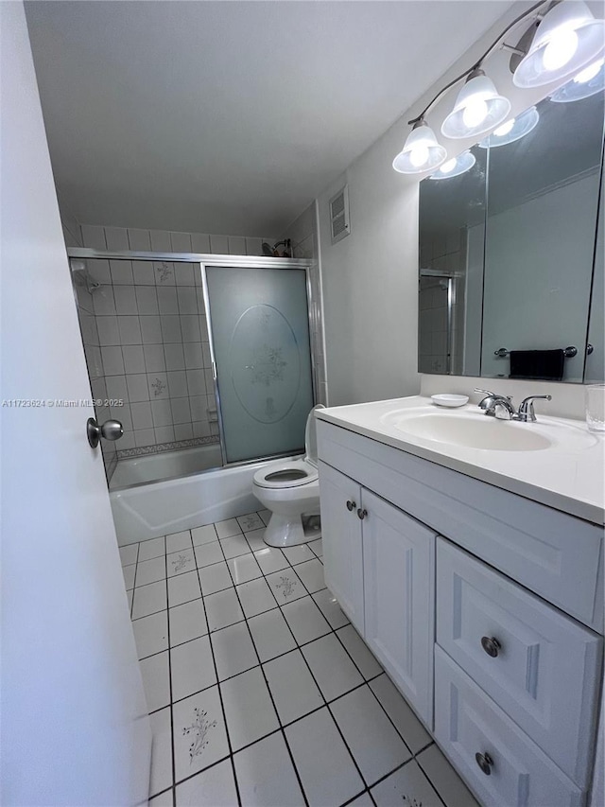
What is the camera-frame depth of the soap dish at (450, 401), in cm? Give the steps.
Edge pixels: (431, 399), (468, 401)
Physical size across the view ≈ 14.4 cm
Apparent size = √((468 − 431)² + (401 − 399)²) = 37 px
Focal length ≈ 320 px
Depth = focal length × physical size / apparent size = 320 × 14.4 / 37 = 124.5 cm
